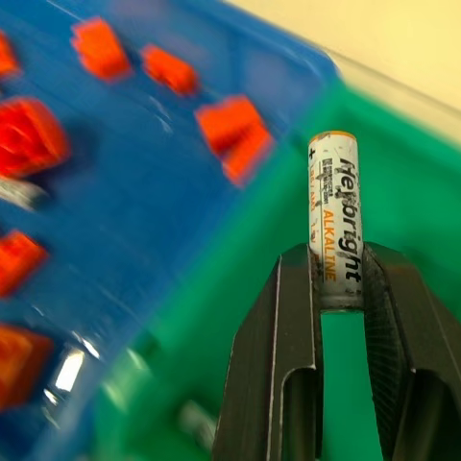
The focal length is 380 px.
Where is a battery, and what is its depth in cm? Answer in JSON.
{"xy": [336, 232], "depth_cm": 9.6}
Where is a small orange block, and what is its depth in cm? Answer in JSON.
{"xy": [104, 58], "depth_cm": 22.2}
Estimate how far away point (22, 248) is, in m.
0.19
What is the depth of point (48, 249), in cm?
19.4
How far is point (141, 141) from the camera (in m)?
0.22
